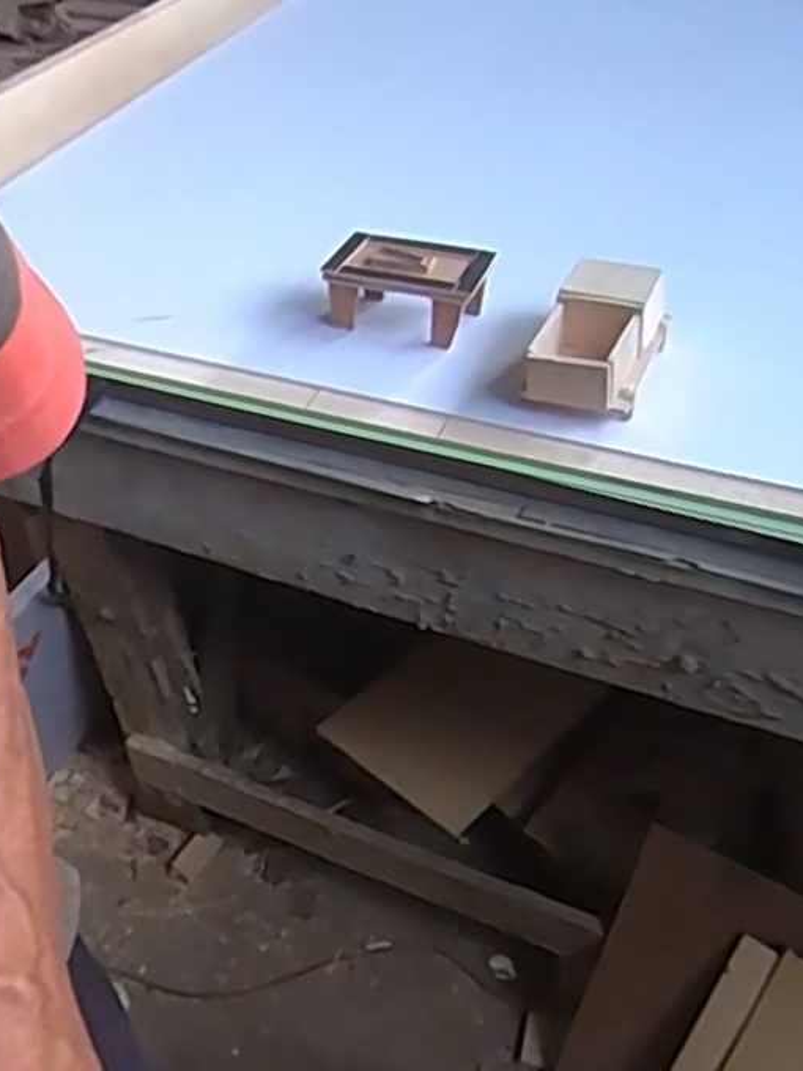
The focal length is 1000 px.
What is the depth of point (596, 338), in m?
0.651
